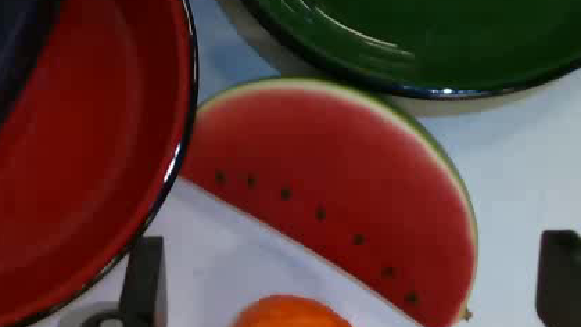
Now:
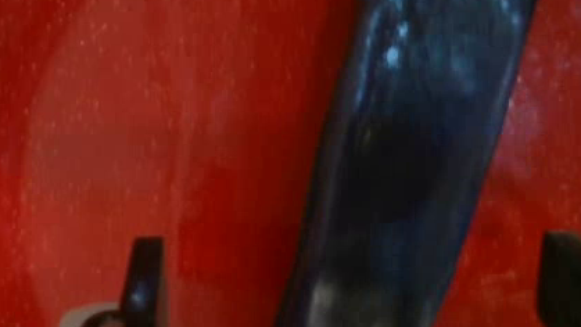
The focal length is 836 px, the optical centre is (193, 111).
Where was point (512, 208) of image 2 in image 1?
[47, 110]
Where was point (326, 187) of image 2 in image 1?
out of view
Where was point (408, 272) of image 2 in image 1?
out of view
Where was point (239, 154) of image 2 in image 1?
out of view
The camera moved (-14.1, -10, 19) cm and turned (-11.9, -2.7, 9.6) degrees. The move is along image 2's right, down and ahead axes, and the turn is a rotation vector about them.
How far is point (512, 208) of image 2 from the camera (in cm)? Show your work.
In image 1: (47, 110)
Lens distortion: small
With the camera's turn undone = (47, 110) rotated by (11.9, 2.7, -9.6) degrees = (72, -43)
Parallax in x = 72 − 512 = -440 px
Pixels from centre = 72 − 193 = -121 px
Depth = (focal length × move right − pixels from centre × move ahead) / parallax = (836 × (-14.1) − (-121) × 19) / (-440) = (-11787.6 − (-2299)) / (-440) = -9488.6 / (-440) = 21.6 cm
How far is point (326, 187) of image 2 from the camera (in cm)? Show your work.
In image 1: out of view, so can't triangulate
Depth ≈ 19.5 cm
